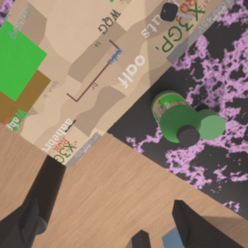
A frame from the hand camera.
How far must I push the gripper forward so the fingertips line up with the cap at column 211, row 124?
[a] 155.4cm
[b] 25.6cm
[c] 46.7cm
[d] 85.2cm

b

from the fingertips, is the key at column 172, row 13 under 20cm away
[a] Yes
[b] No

b

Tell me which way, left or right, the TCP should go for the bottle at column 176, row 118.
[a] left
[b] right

b

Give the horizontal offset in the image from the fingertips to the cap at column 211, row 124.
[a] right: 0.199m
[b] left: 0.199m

a

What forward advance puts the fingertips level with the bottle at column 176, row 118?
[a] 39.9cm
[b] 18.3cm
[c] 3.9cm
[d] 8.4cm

b

